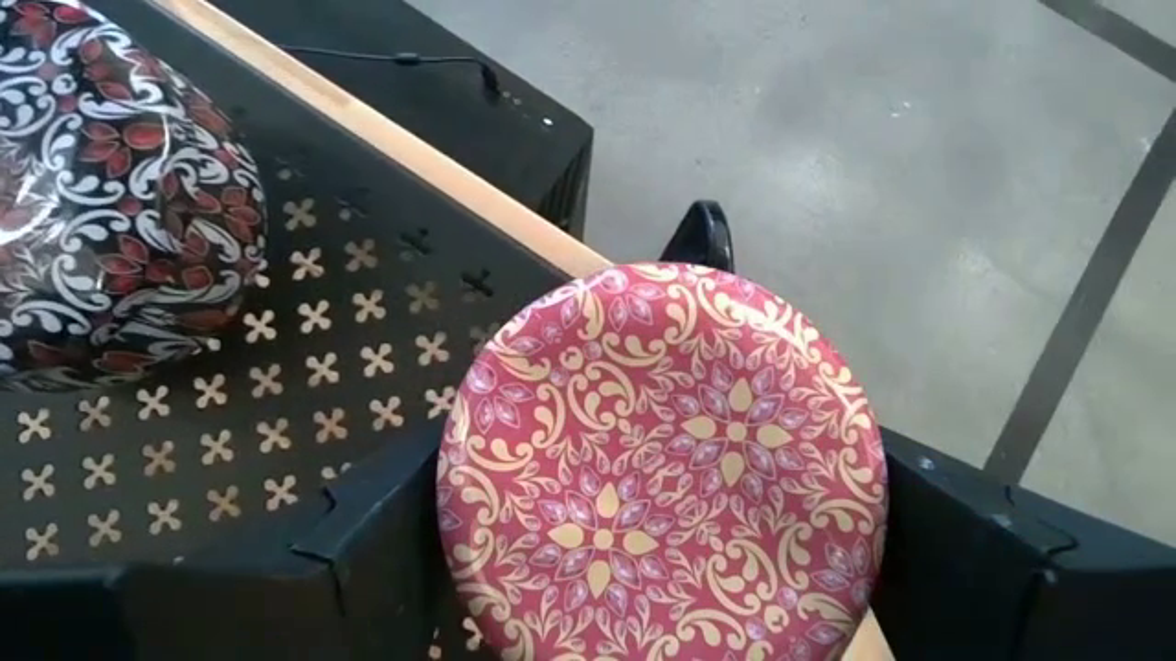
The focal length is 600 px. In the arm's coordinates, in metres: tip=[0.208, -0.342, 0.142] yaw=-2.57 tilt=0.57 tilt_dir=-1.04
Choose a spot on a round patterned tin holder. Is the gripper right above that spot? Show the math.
Round patterned tin holder: pixel (664, 467)
Spot straight below the gripper: (657, 432)
Offset right in the image ~ -0.003 m
Offset up in the image ~ -0.006 m
Image right, in the arm's axes = (cos(yaw), sin(yaw)) = (cos(-2.57), sin(-2.57)) = (-0.841, -0.541)
Image up, in the arm's axes = (-sin(yaw), cos(yaw)) = (0.541, -0.841)
Move = offset right * image right + offset up * image up = -0.003 * (-0.841, -0.541) + (-0.006) * (0.541, -0.841) = (-0.001, 0.007) m
New position = tip + move = (0.208, -0.342) + (-0.001, 0.007) = (0.207, -0.335) m
Length of the move = sqrt((-0.001)**2 + 0.007**2) = 0.007 m
Lined up (within 0.02 m)? 0.007 < 0.02, so yes
